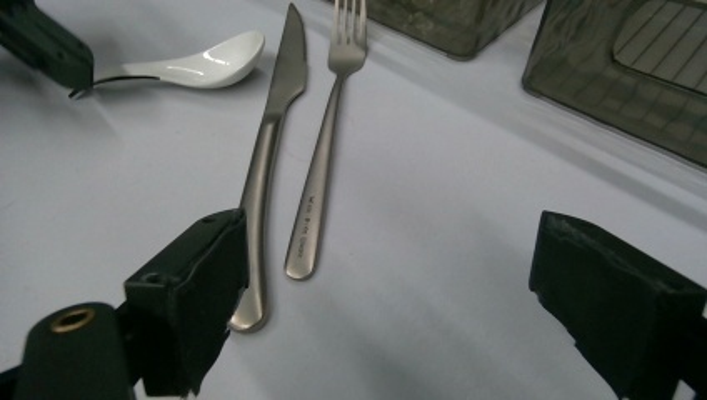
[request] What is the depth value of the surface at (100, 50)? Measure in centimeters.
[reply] About 26.7 cm
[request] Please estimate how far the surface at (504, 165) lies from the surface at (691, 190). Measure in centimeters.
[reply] About 7.5 cm
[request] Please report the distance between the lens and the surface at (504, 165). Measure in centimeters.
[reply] About 16.9 cm
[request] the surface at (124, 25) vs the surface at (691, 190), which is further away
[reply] The surface at (124, 25)
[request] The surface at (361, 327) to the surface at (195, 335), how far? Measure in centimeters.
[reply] About 7.9 cm
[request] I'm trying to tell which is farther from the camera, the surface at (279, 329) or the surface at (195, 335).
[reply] The surface at (279, 329)
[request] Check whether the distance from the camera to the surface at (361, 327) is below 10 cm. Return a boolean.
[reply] False
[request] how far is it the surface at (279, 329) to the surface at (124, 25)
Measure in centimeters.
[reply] About 28.3 cm
